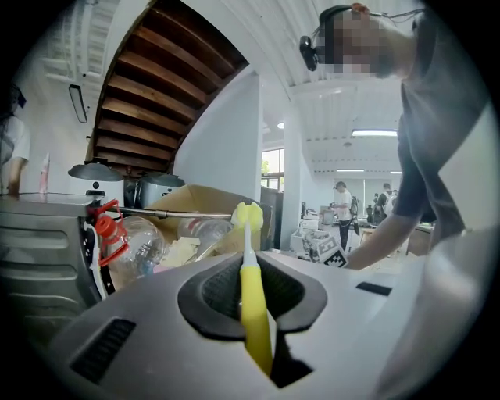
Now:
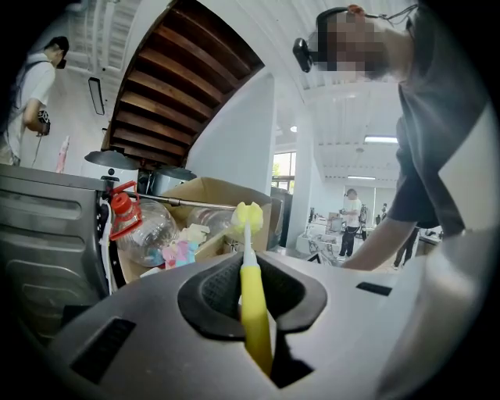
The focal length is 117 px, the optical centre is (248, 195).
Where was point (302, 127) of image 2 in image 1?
[289, 124]
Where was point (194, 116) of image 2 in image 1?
[178, 119]
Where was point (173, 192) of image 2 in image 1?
[159, 203]
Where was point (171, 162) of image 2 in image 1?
[157, 167]
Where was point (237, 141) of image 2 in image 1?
[223, 142]
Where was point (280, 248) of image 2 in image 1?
[274, 250]
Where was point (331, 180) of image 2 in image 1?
[320, 175]
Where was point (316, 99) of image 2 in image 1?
[302, 96]
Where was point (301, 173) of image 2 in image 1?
[291, 170]
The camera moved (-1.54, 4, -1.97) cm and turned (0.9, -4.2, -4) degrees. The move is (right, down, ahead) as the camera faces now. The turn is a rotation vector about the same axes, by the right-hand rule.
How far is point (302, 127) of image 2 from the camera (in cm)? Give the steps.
Match in image 1: (289, 124)
Lens distortion: too large to triangulate
Depth by eye ≈ 166.1 cm
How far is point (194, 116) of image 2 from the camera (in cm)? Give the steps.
Match in image 1: (178, 119)
Lens distortion: too large to triangulate
Depth by eye ≈ 139.1 cm
